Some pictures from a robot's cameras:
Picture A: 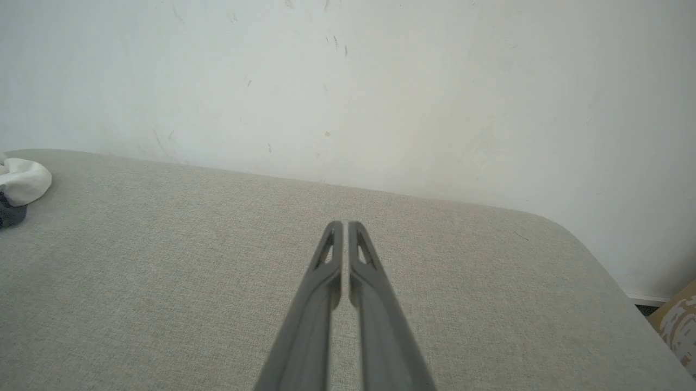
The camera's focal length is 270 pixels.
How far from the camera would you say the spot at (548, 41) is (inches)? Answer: 15.4 inches
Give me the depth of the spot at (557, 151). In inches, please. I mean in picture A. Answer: 19.1 inches
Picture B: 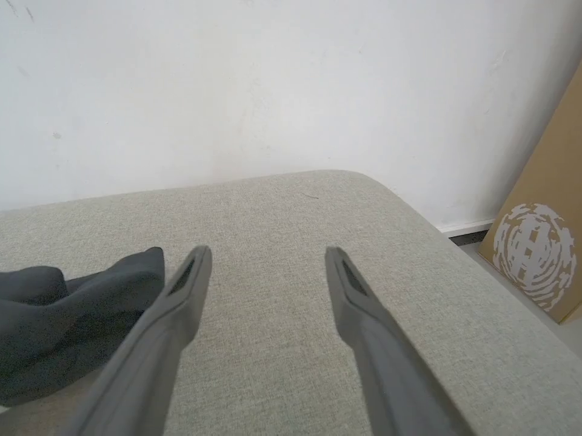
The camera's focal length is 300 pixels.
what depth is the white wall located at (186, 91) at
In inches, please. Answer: 16.5 inches
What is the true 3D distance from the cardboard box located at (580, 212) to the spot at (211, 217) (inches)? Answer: 26.5 inches
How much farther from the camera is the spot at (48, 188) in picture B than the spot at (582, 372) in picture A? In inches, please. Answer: 8.6 inches
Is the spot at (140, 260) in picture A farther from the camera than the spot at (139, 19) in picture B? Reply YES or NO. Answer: NO
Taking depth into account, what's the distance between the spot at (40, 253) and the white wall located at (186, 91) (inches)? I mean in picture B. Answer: 11.2 inches
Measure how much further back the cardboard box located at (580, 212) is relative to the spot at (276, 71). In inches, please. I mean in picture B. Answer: 5.2 inches
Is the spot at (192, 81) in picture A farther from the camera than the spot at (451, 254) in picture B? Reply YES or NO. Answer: YES
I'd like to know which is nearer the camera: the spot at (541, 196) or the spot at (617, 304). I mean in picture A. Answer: The spot at (617, 304)
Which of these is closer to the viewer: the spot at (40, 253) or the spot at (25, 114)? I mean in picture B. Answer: The spot at (40, 253)
